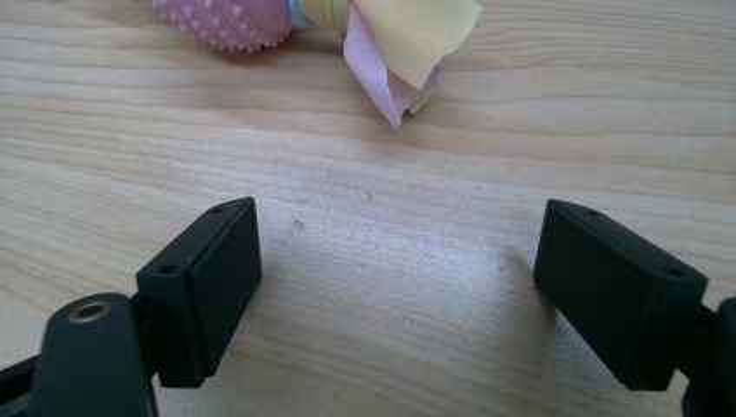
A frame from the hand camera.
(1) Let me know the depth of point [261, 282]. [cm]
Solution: 10.1 centimetres
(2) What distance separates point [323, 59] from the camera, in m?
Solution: 0.140 metres
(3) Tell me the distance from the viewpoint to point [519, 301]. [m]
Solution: 0.099 metres
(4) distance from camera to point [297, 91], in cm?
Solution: 13.3 centimetres
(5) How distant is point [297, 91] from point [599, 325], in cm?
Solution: 11.2 centimetres
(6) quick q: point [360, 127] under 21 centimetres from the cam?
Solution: yes
